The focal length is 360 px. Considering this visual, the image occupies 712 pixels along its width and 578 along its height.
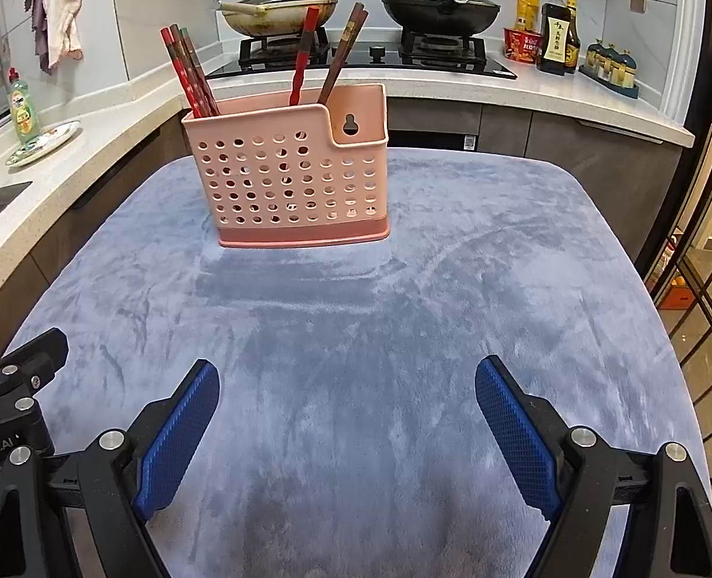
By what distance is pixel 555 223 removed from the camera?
38.1 centimetres

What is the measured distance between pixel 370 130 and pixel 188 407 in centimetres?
30.8

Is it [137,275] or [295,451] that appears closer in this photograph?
[295,451]

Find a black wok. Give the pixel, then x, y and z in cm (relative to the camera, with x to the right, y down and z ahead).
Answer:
[440, 10], at (20.3, -64.7, 65.5)

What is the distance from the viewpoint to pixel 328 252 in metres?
0.36

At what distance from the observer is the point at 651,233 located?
33.62 inches

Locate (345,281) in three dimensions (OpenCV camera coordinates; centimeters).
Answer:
(-0.9, -0.7, 32.7)

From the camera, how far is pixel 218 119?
0.27 metres

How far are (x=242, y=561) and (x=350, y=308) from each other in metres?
0.21

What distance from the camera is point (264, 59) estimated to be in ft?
2.61

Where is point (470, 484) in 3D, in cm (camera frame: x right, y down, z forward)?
(7.2, 12.3, 19.7)

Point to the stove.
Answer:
(364, 52)

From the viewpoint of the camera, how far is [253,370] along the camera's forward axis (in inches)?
10.46

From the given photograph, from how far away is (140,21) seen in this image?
60.7 cm

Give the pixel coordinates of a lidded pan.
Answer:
[281, 13]

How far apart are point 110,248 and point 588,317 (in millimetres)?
535

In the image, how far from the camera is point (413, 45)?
817 mm

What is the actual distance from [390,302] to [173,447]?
24.1cm

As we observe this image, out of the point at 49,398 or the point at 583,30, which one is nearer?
the point at 49,398

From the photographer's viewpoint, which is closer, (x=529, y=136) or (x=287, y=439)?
(x=287, y=439)
